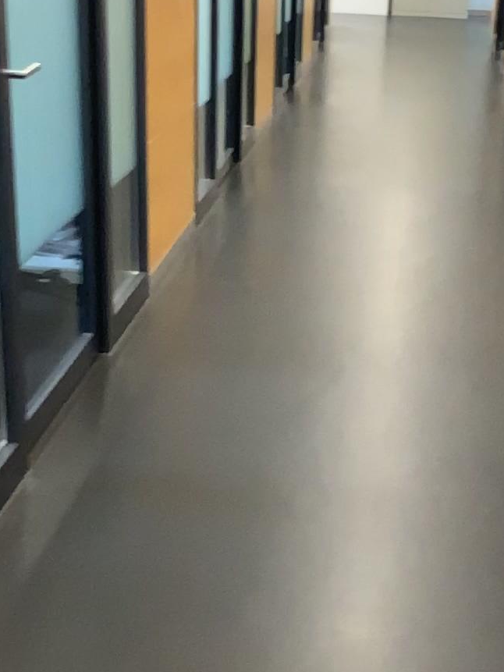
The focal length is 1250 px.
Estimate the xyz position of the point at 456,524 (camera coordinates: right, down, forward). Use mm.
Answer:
(506, 469, 3051)

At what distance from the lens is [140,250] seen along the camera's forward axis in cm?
476

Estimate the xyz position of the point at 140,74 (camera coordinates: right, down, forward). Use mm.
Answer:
(-402, -947, 4600)

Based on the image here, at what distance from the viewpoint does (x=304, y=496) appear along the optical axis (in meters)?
3.18

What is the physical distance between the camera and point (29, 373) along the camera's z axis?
148 inches

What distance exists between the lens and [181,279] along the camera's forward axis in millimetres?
4987

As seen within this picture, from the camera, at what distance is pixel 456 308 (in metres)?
4.69

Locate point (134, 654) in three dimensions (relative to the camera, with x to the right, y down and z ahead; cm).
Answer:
(-24, 64, 252)

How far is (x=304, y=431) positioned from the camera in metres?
3.57

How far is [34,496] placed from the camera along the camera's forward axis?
315 cm

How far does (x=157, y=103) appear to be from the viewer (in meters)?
4.83

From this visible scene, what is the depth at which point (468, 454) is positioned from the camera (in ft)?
11.3
